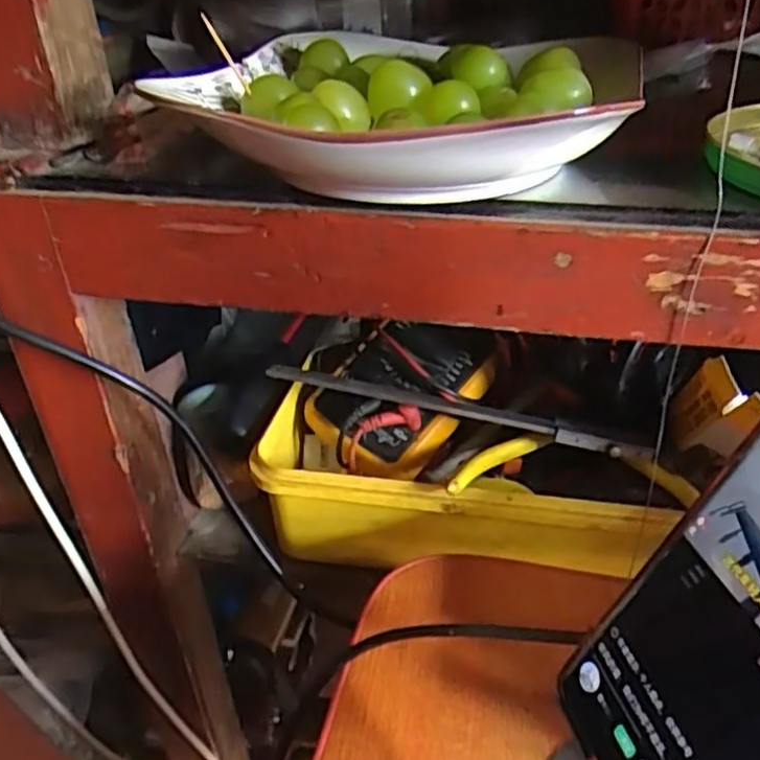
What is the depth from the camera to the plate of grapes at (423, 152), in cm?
30.5
